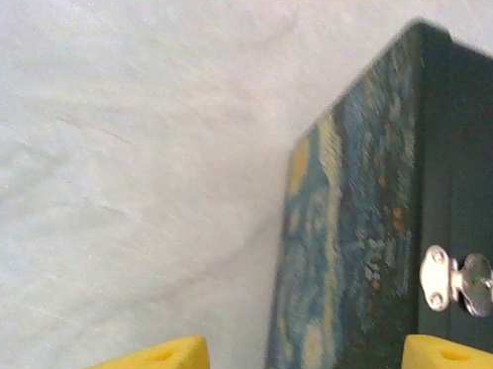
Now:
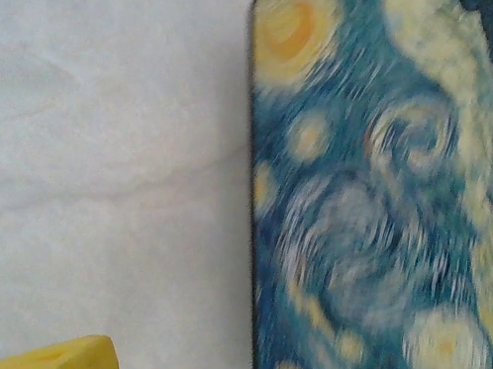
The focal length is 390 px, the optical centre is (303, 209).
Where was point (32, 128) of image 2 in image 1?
[100, 257]
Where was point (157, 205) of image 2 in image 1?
[202, 294]
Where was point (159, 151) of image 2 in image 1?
[195, 252]
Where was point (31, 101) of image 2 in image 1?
[96, 238]
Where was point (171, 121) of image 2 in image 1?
[200, 227]
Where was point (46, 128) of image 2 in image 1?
[110, 255]
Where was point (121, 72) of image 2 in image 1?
[156, 201]
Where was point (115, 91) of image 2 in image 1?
[155, 216]
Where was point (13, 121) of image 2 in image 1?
[86, 255]
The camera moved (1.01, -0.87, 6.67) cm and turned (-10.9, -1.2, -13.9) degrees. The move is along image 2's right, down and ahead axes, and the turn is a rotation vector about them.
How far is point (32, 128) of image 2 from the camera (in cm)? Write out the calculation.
Match in image 1: (100, 257)
Lens distortion: small
Without the rotation = (100, 257) rotated by (10.9, 1.2, 13.9) degrees = (112, 134)
Disparity in x = 112 − 32 = 80 px
Pixels from centre = 112 − 303 = -191 px
Depth = (focal length × move right − pixels from centre × move ahead) / disparity = (390 × 1.01 − (-191) × 6.67) / 80 = (393.9 − (-1273.97)) / 80 = 1667.87 / 80 = 20.8 cm
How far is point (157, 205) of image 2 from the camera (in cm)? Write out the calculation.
Match in image 1: (202, 294)
Lens distortion: small
Without the rotation = (202, 294) rotated by (10.9, 1.2, 13.9) degrees = (204, 194)
Disparity in x = 204 − 157 = 47 px
Pixels from centre = 204 − 303 = -99 px
Depth = (focal length × move right − pixels from centre × move ahead) / disparity = (390 × 1.01 − (-99) × 6.67) / 47 = (393.9 − (-660.33)) / 47 = 1054.23 / 47 = 22.4 cm
